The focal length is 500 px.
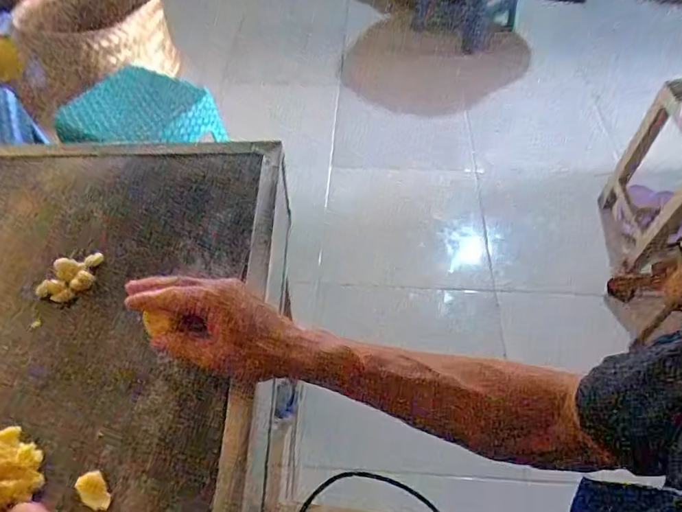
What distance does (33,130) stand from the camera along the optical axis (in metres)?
1.18

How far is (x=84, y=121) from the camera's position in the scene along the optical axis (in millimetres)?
1126

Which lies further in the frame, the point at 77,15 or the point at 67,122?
the point at 77,15

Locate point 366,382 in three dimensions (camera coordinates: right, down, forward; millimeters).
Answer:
(22, 110, 434)

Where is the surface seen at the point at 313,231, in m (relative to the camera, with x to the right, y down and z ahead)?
(-0.050, -0.045, 0.923)

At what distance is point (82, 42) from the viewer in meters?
1.50

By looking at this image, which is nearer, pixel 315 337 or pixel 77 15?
pixel 315 337

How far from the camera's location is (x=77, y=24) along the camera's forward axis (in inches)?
57.12

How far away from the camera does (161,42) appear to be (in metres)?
1.63

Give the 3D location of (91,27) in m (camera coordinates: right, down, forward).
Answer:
(-0.725, -0.665, 1.446)

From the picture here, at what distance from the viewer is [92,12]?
140.4 cm

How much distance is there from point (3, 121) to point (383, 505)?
44.65 inches

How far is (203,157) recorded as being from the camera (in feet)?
2.04

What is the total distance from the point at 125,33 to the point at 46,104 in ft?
1.57

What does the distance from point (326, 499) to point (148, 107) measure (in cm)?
94.5

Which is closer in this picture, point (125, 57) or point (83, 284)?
point (83, 284)

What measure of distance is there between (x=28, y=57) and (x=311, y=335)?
1715 mm

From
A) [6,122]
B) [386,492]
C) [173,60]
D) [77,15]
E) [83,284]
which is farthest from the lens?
[173,60]

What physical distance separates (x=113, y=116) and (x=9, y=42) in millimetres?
863

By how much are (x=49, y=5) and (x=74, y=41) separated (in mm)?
107

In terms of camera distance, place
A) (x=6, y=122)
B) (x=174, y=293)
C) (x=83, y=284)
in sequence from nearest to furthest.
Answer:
(x=174, y=293) < (x=83, y=284) < (x=6, y=122)

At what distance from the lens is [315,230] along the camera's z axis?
3.027 ft

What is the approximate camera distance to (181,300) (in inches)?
16.38
